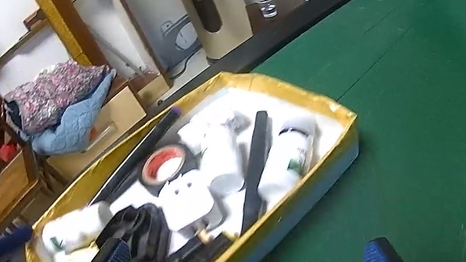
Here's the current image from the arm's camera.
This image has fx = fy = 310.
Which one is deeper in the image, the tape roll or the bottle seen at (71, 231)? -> tape roll
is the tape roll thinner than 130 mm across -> yes
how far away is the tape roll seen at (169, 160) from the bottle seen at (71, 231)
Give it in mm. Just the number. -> 109
